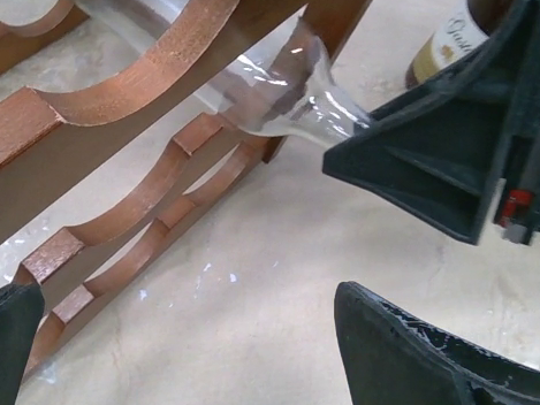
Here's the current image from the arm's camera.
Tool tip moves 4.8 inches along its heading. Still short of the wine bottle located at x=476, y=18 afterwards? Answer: Yes.
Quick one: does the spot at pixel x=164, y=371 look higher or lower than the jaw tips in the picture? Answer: Lower.
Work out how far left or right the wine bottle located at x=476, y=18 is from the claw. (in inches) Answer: 8.7 to the right
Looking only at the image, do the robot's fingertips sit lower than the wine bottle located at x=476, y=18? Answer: Yes.
